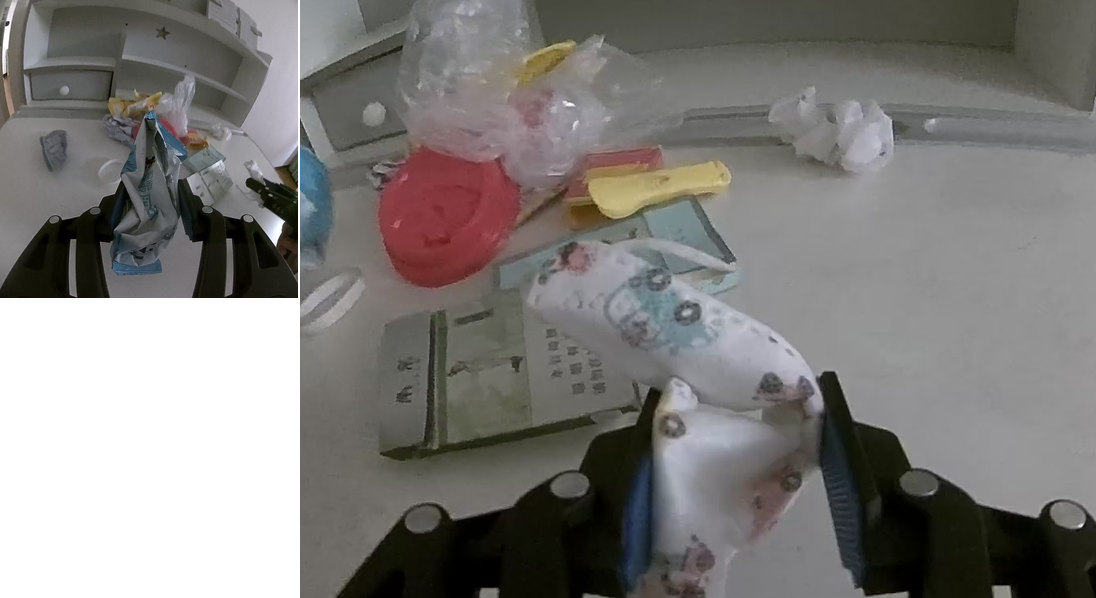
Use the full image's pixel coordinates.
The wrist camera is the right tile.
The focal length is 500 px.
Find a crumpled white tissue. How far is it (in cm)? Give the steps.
Position in the image: (837, 129)
Edges: (823, 164), (837, 101)
Size in the image = √((837 − 823)² + (164 − 101)²) = 65 px
Actual size ≈ 3.3 cm
Depth = focal length × actual size / size in the image = 500 × 3.3 / 65 = 25.4 cm
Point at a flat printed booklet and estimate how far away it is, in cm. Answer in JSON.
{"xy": [484, 379], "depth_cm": 15.6}
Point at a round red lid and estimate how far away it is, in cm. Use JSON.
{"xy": [446, 219], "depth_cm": 20.9}
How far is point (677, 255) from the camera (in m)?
0.196
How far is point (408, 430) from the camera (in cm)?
14.4
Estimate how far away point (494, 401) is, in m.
0.151
